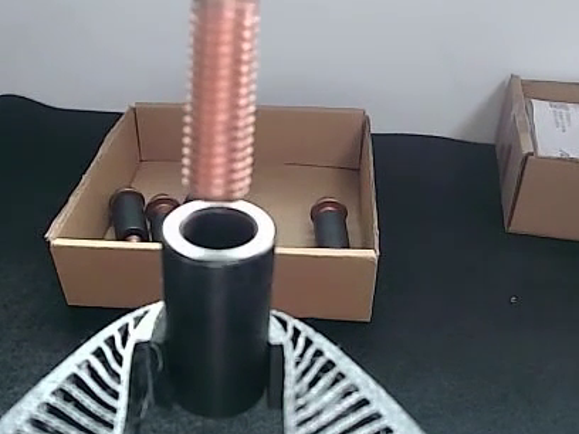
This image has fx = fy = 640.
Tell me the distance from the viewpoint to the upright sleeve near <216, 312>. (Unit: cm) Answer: 10.2 centimetres from the camera.
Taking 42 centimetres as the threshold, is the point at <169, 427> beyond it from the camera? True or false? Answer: False
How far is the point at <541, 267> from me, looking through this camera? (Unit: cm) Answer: The point at <541, 267> sits about 36.5 centimetres away.
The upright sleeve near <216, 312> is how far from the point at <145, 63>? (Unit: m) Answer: Looks like 0.405 metres.
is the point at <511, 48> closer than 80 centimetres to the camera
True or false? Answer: True
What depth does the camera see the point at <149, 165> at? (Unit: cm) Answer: Around 44.0 centimetres.
